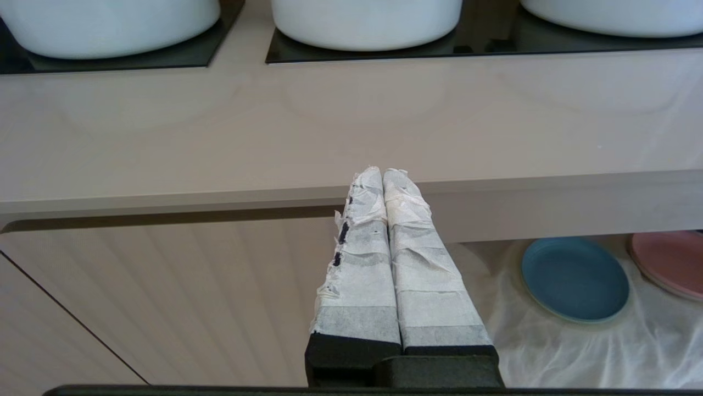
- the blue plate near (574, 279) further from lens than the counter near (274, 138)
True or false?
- True.
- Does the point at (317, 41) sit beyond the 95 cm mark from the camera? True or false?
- False.
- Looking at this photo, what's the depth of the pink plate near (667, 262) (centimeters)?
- The pink plate near (667, 262) appears at a camera distance of 74.2 cm.
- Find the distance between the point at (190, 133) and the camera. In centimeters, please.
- Relative to the camera, the point at (190, 133) sits at a depth of 39.1 cm.
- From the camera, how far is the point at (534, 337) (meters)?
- The camera sees the point at (534, 337) at a depth of 0.667 m.
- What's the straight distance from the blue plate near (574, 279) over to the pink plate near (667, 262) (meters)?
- The vector from the blue plate near (574, 279) to the pink plate near (667, 262) has a length of 0.207 m.
